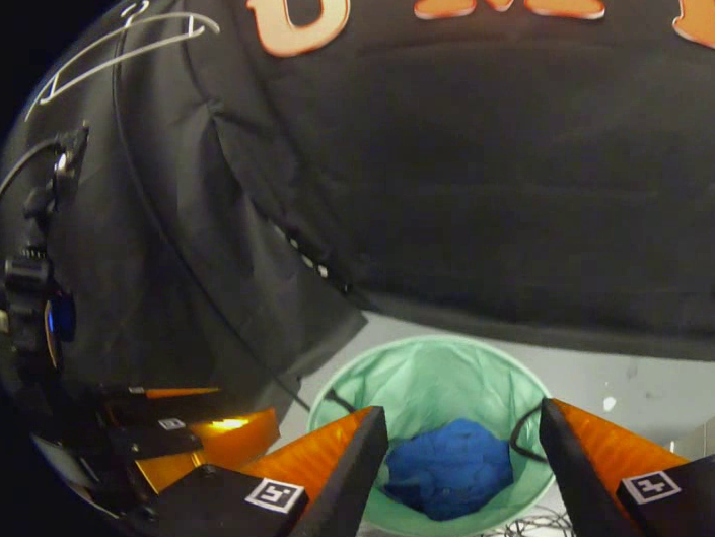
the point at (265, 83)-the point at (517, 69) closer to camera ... The point at (517, 69).
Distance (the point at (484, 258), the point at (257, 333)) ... 29 inches.
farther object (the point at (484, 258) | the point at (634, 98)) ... The point at (484, 258).
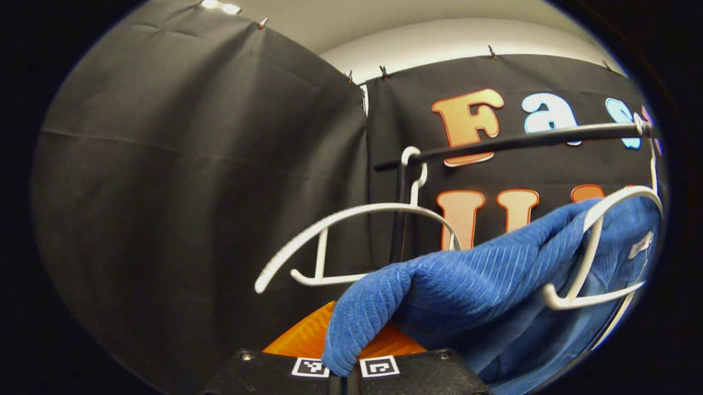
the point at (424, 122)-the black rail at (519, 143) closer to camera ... The black rail at (519, 143).
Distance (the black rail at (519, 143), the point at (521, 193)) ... 17 inches.
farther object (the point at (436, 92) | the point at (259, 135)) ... The point at (436, 92).
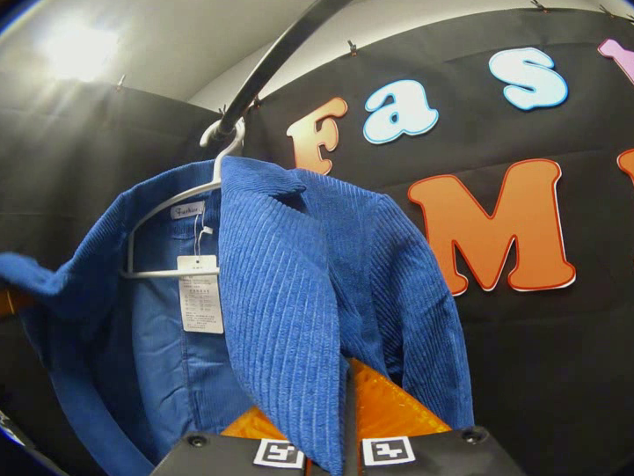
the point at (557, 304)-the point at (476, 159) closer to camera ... The point at (557, 304).
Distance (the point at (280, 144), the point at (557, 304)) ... 42 inches.
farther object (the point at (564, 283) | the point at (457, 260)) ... The point at (457, 260).
